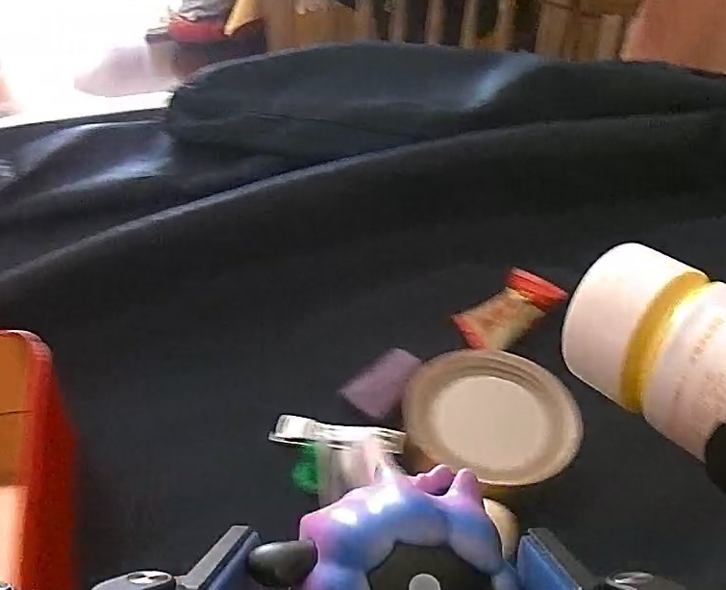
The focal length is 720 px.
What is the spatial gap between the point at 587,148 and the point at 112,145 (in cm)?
32.7

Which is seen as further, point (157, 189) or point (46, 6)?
point (46, 6)

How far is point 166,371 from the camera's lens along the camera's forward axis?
34.9cm

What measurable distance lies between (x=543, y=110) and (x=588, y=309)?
12.99 inches

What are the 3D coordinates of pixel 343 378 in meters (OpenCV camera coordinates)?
(-0.009, 0.041, 0.350)

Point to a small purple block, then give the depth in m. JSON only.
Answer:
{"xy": [379, 381], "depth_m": 0.336}

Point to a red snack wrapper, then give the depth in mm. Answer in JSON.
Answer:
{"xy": [509, 305], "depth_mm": 369}

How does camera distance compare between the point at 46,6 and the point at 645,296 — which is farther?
the point at 46,6

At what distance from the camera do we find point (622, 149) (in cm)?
44.6

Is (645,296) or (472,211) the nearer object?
(645,296)

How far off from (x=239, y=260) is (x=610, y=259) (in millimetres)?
230

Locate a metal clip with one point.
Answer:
(321, 430)

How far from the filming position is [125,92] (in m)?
2.308

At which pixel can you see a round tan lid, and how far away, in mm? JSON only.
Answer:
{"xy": [493, 423], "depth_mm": 312}

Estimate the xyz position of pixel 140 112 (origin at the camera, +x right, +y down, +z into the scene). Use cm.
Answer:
(-17.2, -14.4, 53.2)

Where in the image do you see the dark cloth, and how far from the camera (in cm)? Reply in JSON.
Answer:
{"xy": [300, 230], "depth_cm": 38.8}

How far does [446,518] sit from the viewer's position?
0.138 m

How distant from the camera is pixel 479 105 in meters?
0.482

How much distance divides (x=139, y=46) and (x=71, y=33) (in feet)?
1.381

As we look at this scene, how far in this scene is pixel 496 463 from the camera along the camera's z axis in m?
0.295

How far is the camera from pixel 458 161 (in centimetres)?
41.2

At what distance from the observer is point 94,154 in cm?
48.3
